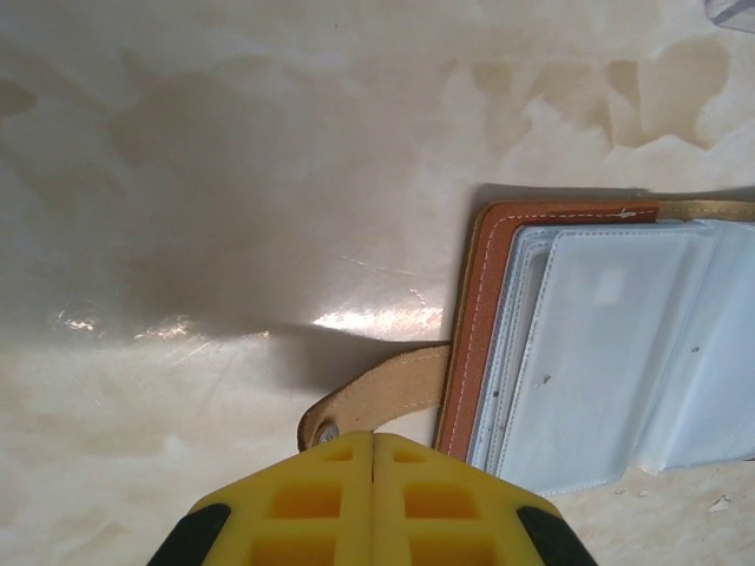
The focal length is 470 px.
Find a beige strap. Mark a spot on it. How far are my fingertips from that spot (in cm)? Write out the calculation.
Where the fingertips would meet: pixel (373, 456), depth ≈ 9.4 cm
Beige strap: pixel (405, 386), depth ≈ 13.3 cm
Forward = object depth − fingertip depth = 13.3 − 9.4 = 3.9 cm
Right of the fingertips ≈ 0.9 cm
Down from the fingertips ≈ -0.6 cm
Straight-line distance = √(forward² + right² + down²) = √(3.9² + 0.9² + (-0.6)²) = 4.0 cm
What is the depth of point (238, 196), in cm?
9.8
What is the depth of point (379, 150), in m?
0.10
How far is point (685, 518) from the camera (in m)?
0.22
